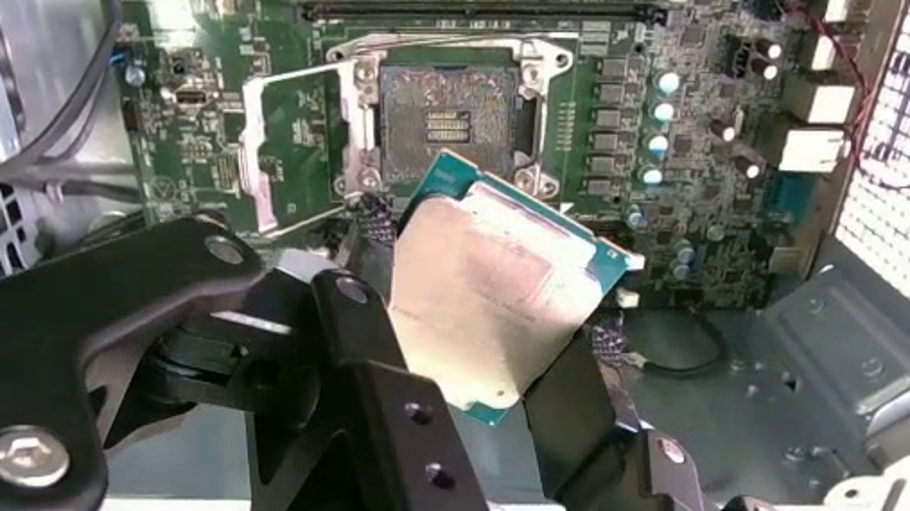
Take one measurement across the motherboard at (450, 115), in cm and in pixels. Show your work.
Physical size ≈ 30.0 cm
Edge pixels: (124, 115), (848, 115)
Apparent size = 848 - 124 = 724 px
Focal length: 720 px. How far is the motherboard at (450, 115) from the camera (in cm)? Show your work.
Distance from the camera = focal length · physical size / apparent size = 720 · 30.0 / 724 = 29.8 cm
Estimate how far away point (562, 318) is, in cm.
14.7
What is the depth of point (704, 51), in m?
0.294
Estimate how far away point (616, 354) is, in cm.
14.6
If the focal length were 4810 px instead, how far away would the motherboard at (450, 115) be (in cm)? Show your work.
Distance from the camera = focal length · physical size / apparent size = 4810 · 30.0 / 724 = 199.3 cm
